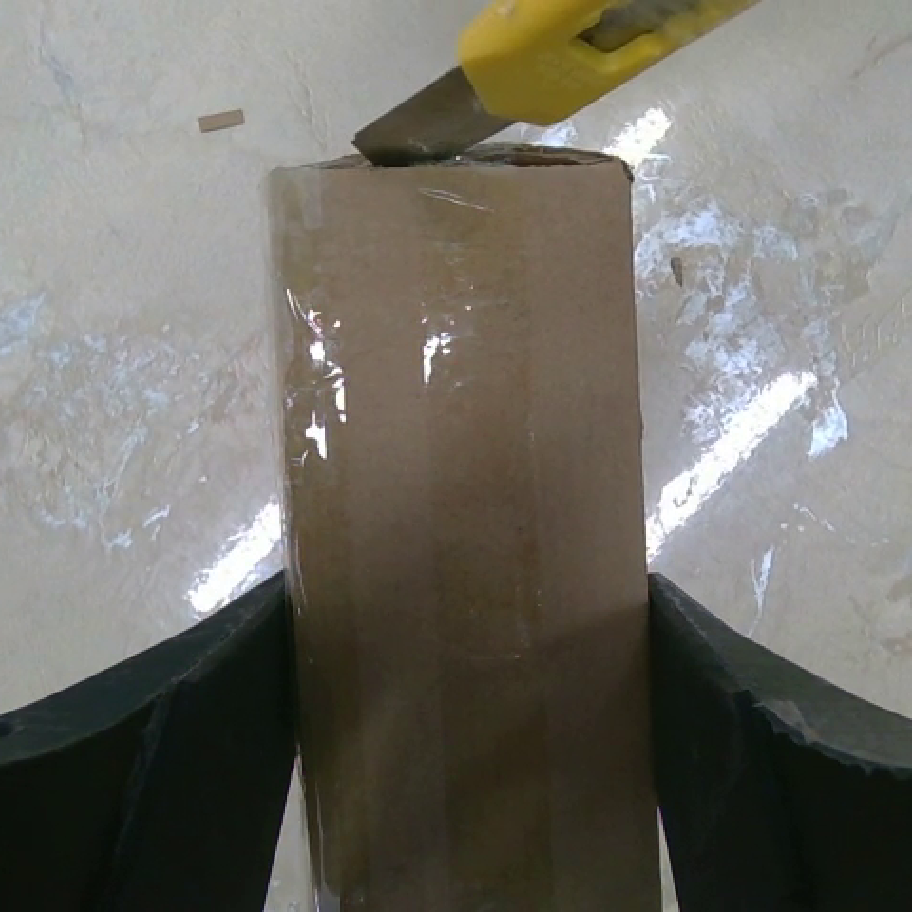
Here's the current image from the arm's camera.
1. Name the horizontal side of the yellow utility knife at pixel (538, 57), as seen in the picture, where the gripper is.
left
2. Straight-line from the fingertips, is the box at pixel (458, 361) further than 10cm away? (Y/N)
N
3. Say the robot moves its gripper 5cm forward in the direction it's pointing. Would the fingertips end up past where they'd be level with the yellow utility knife at pixel (538, 57)? (Y/N)
Y
4. Relative to the photo, should the yellow utility knife at pixel (538, 57) be pushed down or up so it arrives at the box at pixel (458, 361)?
down
